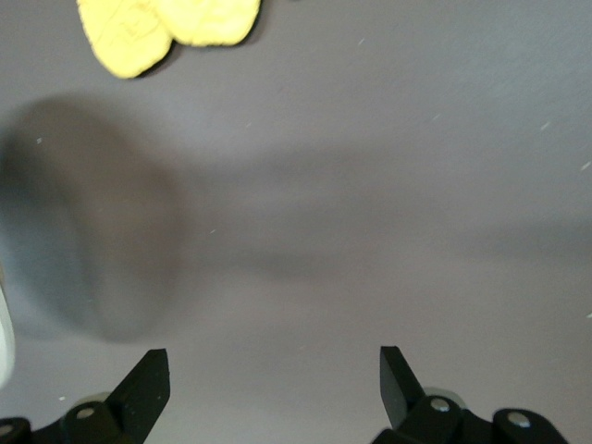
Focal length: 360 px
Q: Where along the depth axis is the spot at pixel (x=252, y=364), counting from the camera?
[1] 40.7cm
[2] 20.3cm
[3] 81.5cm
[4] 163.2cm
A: 1
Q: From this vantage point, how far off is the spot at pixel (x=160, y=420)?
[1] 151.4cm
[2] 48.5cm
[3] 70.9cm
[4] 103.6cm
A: 2
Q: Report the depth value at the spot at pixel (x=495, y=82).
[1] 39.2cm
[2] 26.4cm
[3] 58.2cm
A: 2
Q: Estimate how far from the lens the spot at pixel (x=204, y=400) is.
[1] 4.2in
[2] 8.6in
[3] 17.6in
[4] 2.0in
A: 3
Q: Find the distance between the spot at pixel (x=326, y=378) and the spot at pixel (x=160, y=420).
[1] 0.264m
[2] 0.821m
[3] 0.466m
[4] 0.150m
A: 1
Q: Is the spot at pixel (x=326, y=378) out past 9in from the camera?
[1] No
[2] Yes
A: 2
